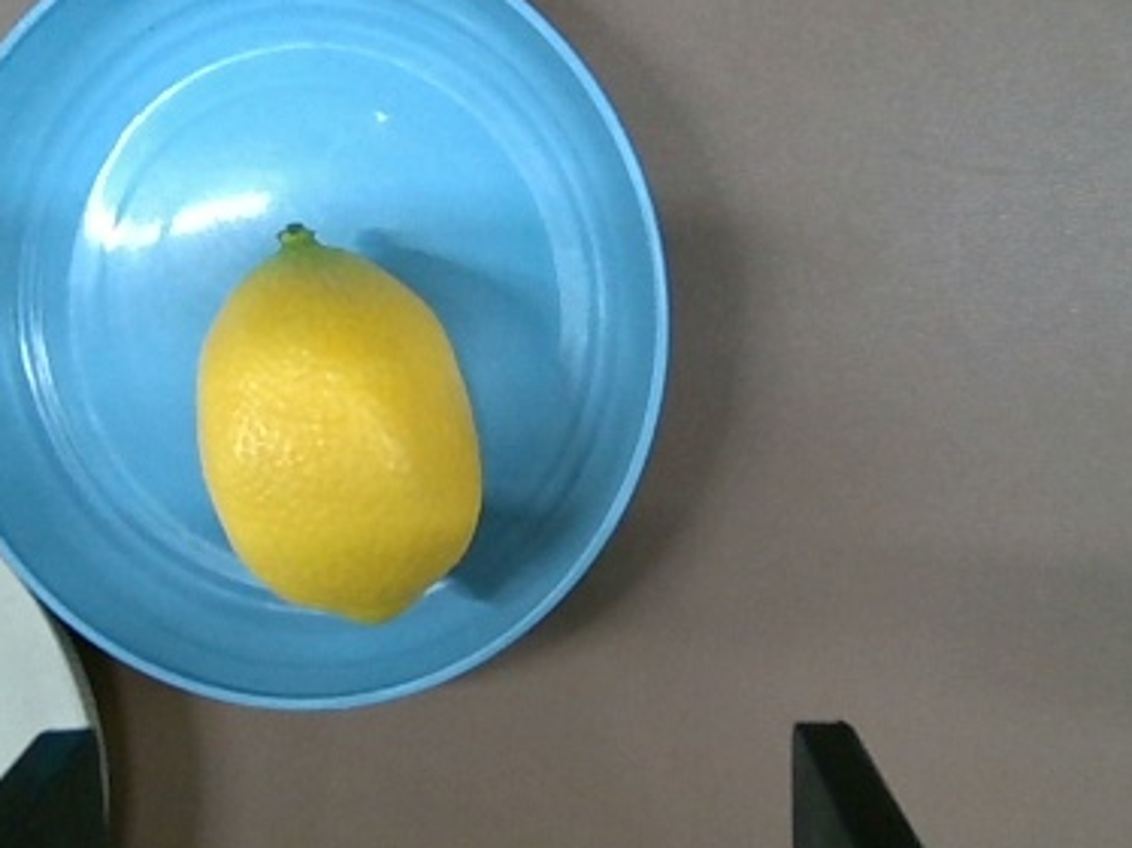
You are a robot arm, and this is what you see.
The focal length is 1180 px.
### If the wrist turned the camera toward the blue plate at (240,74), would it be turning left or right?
left

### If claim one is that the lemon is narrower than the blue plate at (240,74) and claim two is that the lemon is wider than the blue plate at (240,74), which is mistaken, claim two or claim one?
claim two

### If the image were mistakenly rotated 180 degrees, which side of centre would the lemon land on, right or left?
right

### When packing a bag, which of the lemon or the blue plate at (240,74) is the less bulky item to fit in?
the lemon

